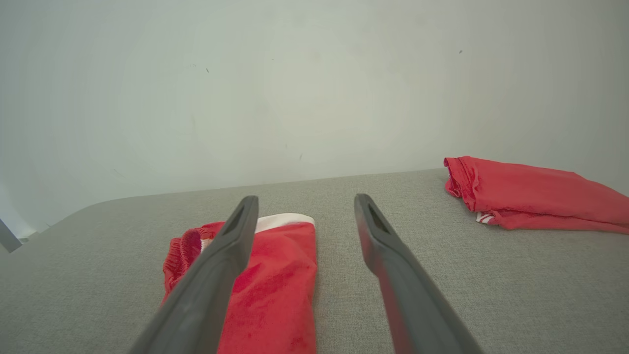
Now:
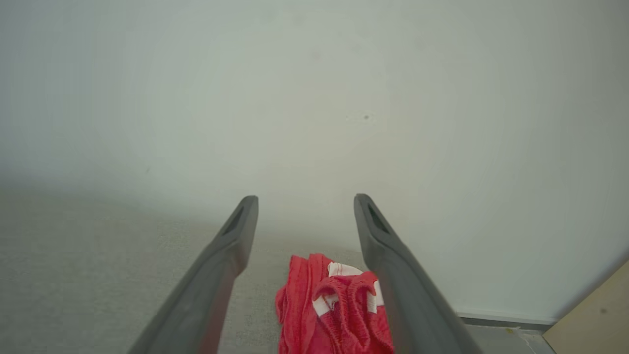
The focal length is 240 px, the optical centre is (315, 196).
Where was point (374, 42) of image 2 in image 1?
out of view
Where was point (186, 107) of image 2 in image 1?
[314, 99]
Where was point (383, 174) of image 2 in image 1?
[484, 94]
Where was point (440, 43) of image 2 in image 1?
out of view
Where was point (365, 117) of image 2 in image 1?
[453, 49]
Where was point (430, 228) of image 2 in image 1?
[547, 131]
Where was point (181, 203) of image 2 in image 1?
[322, 175]
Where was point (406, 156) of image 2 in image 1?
[501, 69]
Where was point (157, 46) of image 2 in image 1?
[288, 62]
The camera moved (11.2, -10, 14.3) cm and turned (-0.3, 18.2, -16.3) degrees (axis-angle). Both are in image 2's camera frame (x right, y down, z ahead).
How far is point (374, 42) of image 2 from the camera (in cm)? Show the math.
In image 1: out of view, so can't triangulate
Estimated depth ≈ 38.4 cm
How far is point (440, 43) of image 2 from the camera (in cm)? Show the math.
In image 1: out of view, so can't triangulate
Estimated depth ≈ 39.0 cm
